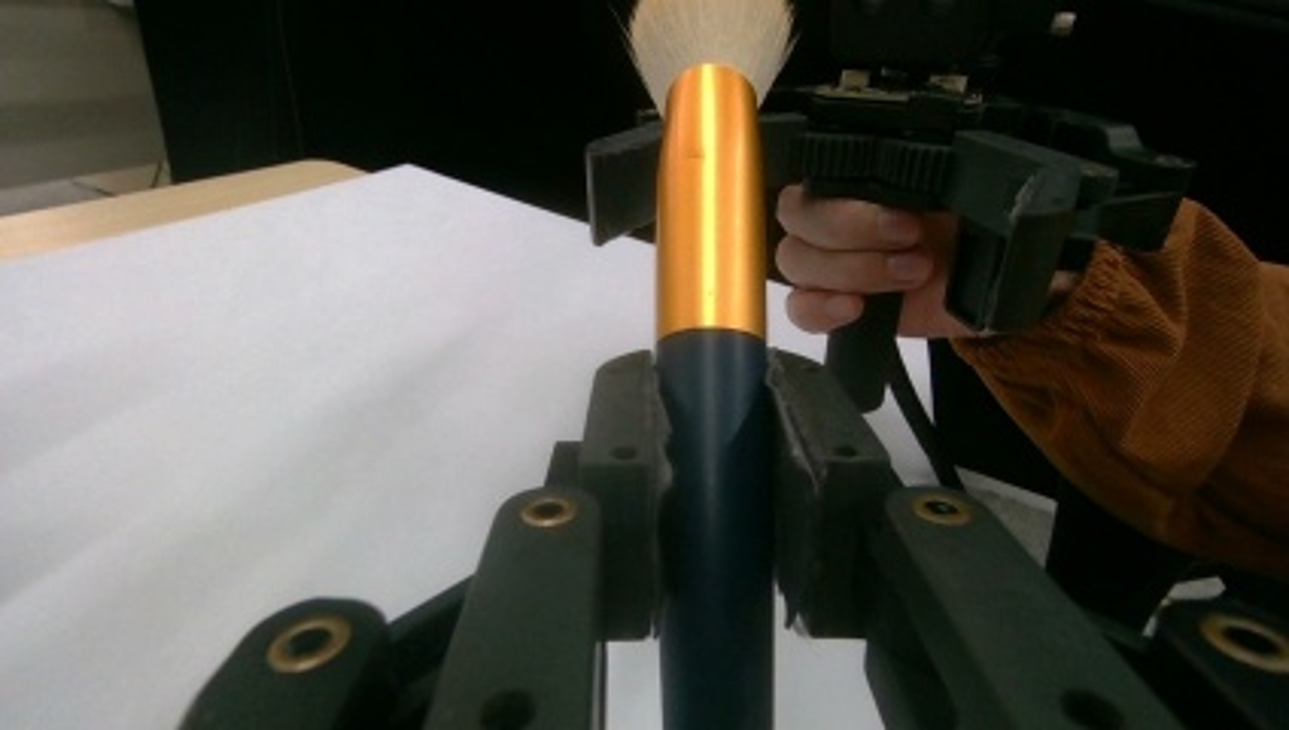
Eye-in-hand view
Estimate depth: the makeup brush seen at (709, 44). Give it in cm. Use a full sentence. The depth of the makeup brush seen at (709, 44) is 10.3 cm.
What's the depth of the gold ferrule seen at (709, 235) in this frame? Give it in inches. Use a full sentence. Relative to the camera, the gold ferrule seen at (709, 235) sits at a depth of 3.5 in.
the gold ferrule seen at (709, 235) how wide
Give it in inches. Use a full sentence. The true width of the gold ferrule seen at (709, 235) is 0.6 in.
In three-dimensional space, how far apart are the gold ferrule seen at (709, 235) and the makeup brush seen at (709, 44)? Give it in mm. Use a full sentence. Going straight from the gold ferrule seen at (709, 235) to the makeup brush seen at (709, 44) covers 36 mm.
